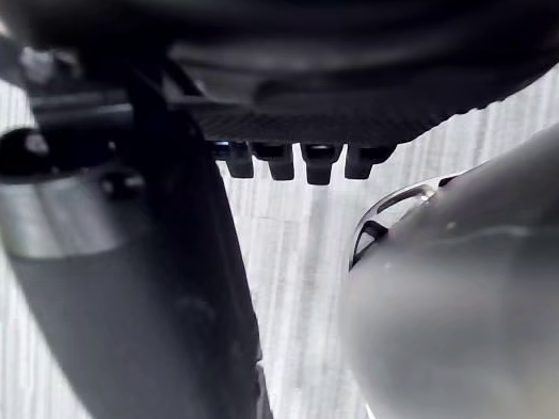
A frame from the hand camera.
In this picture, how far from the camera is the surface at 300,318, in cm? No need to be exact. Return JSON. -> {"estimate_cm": 66}
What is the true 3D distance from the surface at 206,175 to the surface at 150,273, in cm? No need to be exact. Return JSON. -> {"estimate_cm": 2}
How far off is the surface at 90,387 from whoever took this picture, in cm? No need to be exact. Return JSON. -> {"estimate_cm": 6}
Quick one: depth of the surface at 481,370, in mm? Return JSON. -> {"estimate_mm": 60}
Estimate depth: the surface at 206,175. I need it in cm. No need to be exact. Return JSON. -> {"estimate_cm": 6}
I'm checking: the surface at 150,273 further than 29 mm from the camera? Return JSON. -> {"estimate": true}
